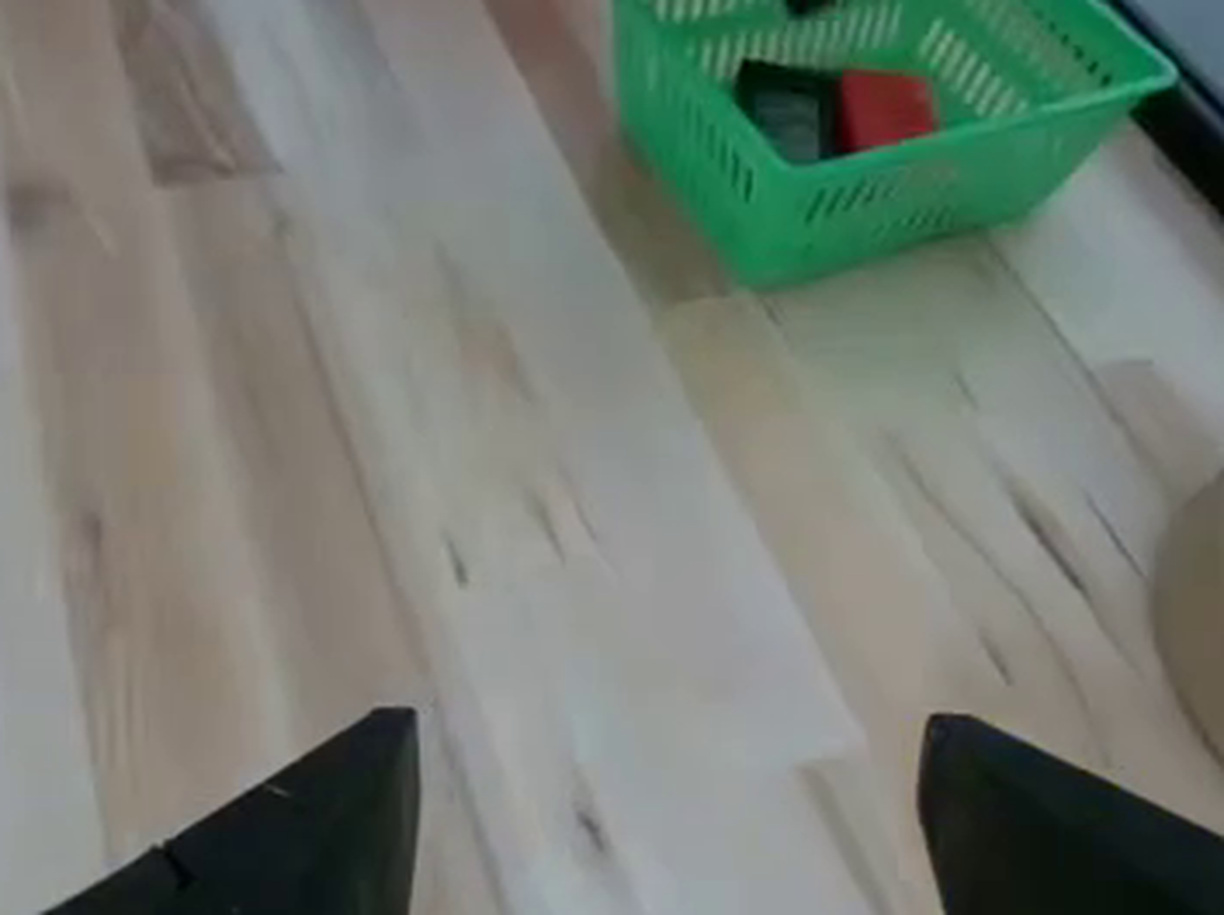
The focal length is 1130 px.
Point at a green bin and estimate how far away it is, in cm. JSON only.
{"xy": [969, 12], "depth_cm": 40.3}
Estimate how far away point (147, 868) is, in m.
0.07
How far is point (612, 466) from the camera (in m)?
0.31
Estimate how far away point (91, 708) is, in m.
0.26
